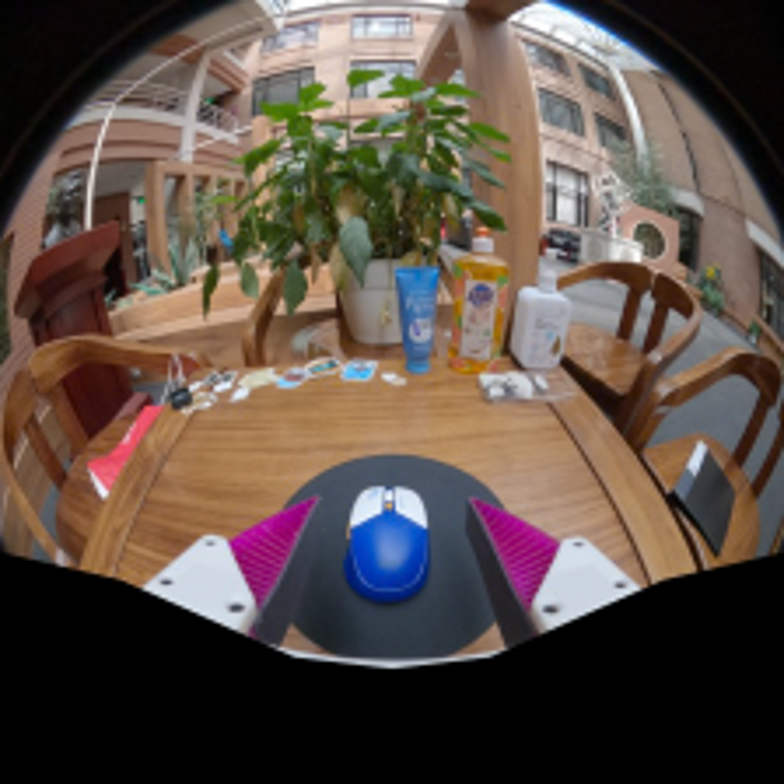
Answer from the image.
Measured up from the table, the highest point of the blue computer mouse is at 4 centimetres.
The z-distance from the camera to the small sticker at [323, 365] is 50 centimetres.
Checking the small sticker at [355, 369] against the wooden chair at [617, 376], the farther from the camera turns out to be the wooden chair.
